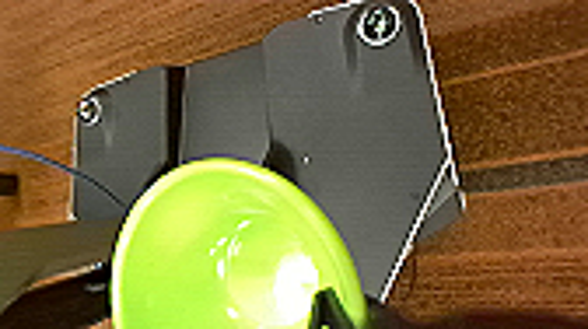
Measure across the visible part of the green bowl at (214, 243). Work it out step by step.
Real size: about 9.6 cm
Edges: (117, 243), (341, 243)
Apparent size = 341 - 117 = 224 px
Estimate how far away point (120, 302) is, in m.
0.13
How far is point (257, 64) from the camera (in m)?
0.55
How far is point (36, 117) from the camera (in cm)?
91.6
